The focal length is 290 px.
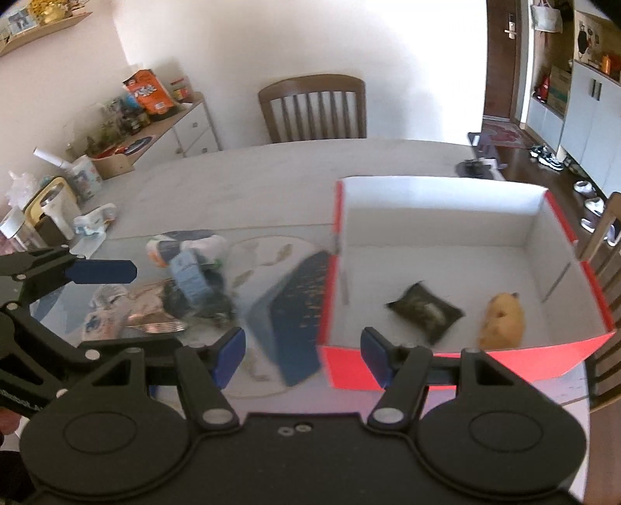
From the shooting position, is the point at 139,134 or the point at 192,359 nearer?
the point at 192,359

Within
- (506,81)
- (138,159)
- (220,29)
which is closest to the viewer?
(138,159)

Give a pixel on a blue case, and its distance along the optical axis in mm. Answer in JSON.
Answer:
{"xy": [291, 311], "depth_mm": 349}

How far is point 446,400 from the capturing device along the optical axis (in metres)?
0.235

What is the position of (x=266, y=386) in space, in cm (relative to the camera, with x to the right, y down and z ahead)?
(-4.1, 13.1, 28.9)

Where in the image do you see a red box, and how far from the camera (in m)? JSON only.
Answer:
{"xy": [479, 278], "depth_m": 0.324}

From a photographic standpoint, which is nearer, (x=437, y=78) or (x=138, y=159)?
(x=138, y=159)

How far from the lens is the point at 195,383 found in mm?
68

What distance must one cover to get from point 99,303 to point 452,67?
55.08 inches

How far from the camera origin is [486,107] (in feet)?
7.175

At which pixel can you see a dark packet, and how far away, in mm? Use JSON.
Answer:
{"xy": [425, 313], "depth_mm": 276}

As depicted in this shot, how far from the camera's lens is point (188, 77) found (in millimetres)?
1056

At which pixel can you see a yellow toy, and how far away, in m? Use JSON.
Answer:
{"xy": [503, 321], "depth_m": 0.234}

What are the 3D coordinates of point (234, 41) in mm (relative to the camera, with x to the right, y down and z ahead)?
(-296, -943, 926)

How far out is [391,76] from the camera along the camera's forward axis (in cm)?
98.3

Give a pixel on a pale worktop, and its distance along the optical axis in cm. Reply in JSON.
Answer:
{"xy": [272, 171], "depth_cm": 57.0}

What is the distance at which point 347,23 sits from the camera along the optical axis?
82.9cm

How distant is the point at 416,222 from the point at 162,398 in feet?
1.256

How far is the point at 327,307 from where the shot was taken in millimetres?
217

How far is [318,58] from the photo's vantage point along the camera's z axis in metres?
0.970

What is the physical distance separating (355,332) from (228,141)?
1312 mm

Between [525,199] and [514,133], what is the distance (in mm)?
2721
